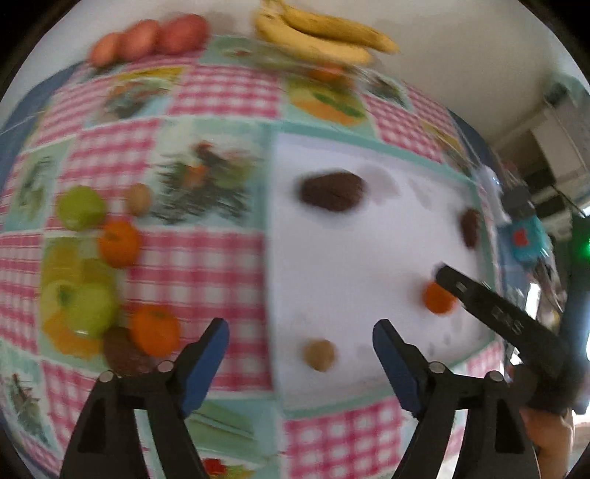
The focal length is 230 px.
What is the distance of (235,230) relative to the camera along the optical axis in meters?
0.175

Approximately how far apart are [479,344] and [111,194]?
46.0cm

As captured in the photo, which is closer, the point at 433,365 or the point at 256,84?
the point at 433,365

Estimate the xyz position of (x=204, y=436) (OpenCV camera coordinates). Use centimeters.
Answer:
(-7.6, 14.3, 12.8)

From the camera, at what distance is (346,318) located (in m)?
0.182

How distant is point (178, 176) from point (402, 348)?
0.204 metres

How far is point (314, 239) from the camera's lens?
188 mm

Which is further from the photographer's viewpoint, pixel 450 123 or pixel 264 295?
pixel 450 123

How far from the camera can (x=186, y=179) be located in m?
0.171

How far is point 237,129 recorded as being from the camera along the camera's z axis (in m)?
0.191

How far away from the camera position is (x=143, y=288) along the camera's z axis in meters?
0.144

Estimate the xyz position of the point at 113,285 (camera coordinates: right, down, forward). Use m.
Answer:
(-0.149, 0.021, 0.136)

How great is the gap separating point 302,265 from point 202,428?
160 millimetres

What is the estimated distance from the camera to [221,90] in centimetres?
19.5

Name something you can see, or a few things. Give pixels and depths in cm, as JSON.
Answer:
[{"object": "dark fruit", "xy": [122, 352], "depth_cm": 10.8}, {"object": "tray", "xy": [332, 258], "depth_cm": 18.9}, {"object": "small tan fruit", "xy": [320, 355], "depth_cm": 15.0}]

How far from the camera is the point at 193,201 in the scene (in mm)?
169

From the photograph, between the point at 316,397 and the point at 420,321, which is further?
the point at 420,321

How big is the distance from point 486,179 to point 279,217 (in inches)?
16.56
